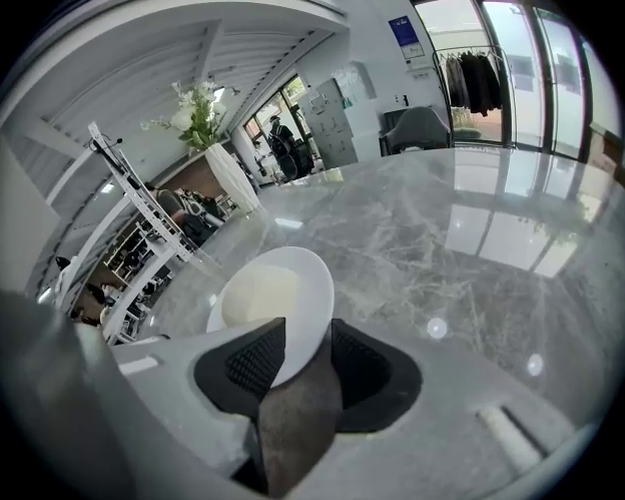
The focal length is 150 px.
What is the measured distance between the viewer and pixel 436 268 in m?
0.10

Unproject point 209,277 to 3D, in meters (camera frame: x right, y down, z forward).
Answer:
(-0.194, 0.052, 0.252)

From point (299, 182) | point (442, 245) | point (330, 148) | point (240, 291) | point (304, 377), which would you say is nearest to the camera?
point (304, 377)

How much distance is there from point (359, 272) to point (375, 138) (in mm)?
2651

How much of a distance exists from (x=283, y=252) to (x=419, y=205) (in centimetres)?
16.6

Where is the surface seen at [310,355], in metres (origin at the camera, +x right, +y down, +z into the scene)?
(-0.001, 0.080, 0.102)

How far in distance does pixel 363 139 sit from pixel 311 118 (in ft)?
3.50

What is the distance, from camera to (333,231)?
7.53 inches

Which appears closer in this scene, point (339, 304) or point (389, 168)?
point (339, 304)

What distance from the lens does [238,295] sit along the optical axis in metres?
0.15

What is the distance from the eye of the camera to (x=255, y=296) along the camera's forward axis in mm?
143

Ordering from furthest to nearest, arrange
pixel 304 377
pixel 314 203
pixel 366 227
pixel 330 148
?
pixel 330 148 → pixel 314 203 → pixel 366 227 → pixel 304 377

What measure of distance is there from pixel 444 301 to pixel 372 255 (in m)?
0.07

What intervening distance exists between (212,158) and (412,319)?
47.8 centimetres

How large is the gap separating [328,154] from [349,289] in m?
3.22

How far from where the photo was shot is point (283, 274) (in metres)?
0.14

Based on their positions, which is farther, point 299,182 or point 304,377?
point 299,182

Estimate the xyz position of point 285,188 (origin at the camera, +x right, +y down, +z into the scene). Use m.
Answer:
(-0.077, -0.180, 0.421)

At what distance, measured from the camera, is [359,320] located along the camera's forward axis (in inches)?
4.14

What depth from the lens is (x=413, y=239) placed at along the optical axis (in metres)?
0.13

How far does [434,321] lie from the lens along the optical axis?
0.263ft

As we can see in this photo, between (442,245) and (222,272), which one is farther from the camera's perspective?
(222,272)

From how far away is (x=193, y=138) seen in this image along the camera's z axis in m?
0.24
